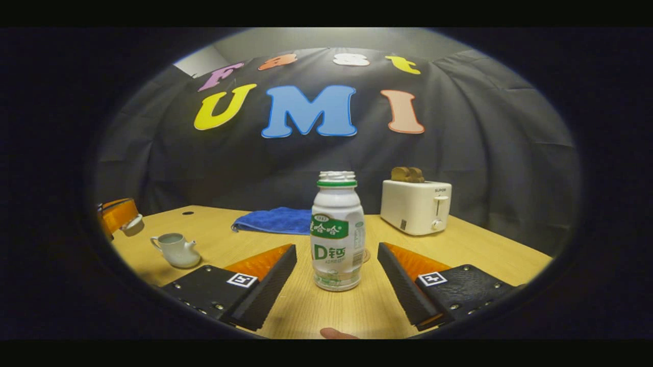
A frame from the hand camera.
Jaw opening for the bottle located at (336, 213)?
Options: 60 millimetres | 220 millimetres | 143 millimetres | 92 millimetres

60 millimetres

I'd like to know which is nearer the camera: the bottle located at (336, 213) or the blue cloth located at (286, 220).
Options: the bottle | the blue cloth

the bottle

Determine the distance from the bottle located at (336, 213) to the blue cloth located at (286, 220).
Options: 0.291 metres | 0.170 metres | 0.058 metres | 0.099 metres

0.291 metres

